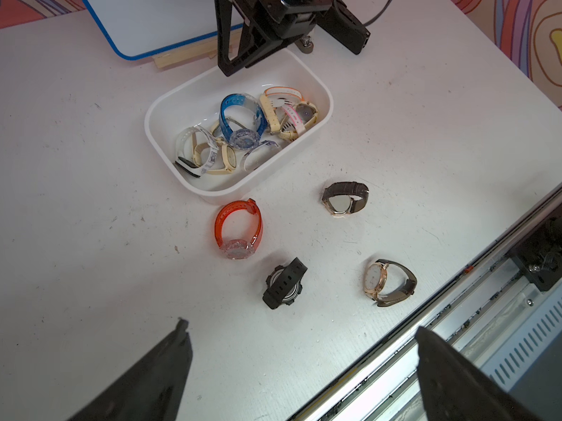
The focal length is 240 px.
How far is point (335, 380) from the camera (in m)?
0.297
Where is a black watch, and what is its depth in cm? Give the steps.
Pixel: (285, 282)
Edge pixels: (267, 305), (302, 263)
Size in pixels = sqrt((302 - 267)^2 + (305 - 263)^2) = 55 px
Real size ≈ 6.1 cm
Distance from the camera = focal length * real size / size in pixels = 240 * 6.1 / 55 = 26.6 cm
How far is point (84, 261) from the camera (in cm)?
30.0
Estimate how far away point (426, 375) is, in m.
0.087
